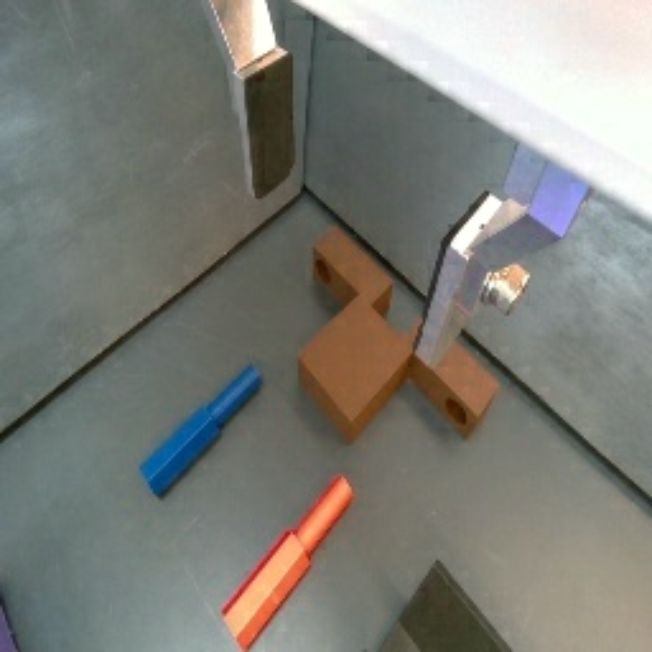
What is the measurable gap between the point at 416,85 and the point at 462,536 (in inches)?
11.74

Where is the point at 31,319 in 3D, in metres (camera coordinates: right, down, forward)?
(-0.225, -0.005, 0.310)

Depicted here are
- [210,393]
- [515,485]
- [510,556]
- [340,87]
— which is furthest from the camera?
[340,87]

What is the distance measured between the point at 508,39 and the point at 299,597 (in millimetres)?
261

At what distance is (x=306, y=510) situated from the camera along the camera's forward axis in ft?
0.94

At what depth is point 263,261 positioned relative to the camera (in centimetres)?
39.7

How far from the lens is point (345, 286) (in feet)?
1.15

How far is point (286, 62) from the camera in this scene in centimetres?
15.5

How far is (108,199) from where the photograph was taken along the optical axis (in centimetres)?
33.4

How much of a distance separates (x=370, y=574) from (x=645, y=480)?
0.21m

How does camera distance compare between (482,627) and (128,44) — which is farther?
(128,44)

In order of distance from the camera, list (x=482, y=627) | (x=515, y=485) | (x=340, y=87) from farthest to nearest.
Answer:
(x=340, y=87), (x=515, y=485), (x=482, y=627)

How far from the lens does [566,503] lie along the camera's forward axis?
28.8 centimetres

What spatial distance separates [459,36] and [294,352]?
28.9 centimetres

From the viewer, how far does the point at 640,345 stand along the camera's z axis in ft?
0.94

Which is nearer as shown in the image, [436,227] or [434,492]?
[434,492]

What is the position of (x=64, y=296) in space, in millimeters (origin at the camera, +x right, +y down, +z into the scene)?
(-206, -20, 321)

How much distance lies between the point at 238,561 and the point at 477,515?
0.558 feet

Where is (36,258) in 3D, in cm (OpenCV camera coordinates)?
(-22.0, -4.1, 30.9)

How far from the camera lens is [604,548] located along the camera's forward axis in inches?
10.78

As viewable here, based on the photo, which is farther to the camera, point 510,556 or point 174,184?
point 174,184

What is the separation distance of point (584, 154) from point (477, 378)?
0.26 m

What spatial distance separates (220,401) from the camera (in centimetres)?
30.6
